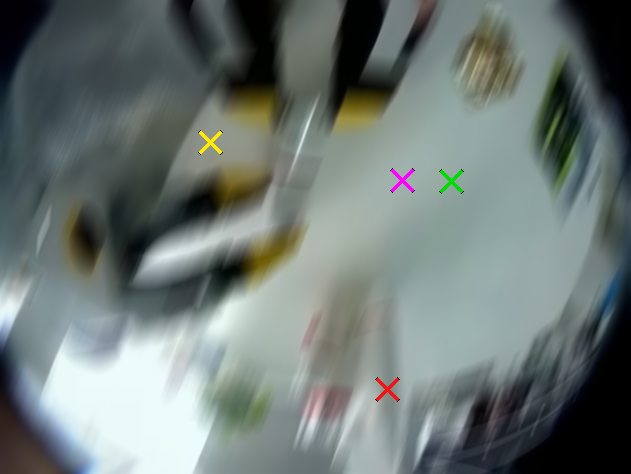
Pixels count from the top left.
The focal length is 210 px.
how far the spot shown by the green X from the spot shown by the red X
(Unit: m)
0.177 m
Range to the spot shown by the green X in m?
0.134 m
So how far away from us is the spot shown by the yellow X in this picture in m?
0.157 m
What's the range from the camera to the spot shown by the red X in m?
0.119 m
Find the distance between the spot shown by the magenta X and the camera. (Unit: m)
0.145 m
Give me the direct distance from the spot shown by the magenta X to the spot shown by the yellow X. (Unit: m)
0.159 m
